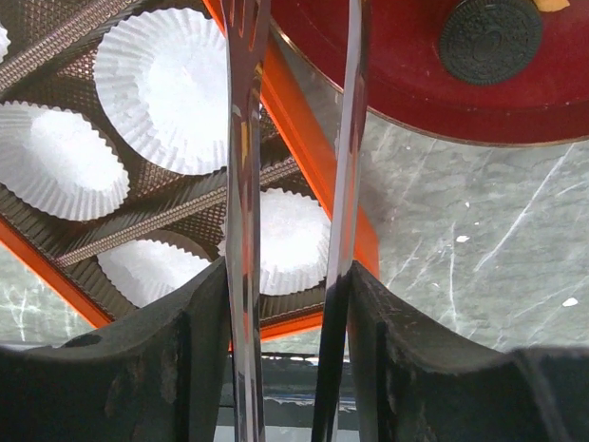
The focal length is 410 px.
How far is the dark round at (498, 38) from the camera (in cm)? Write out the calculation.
Physical size ≈ 4.4 cm
Endpoints: (450, 15), (533, 56)
Apparent size = sqrt((533 - 450)^2 + (56 - 15)^2) = 93 px
Depth = focal length * physical size / apparent size = 410 * 4.4 / 93 = 19.4 cm
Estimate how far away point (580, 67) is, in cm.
21.2
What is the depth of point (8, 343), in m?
0.42
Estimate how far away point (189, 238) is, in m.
0.28
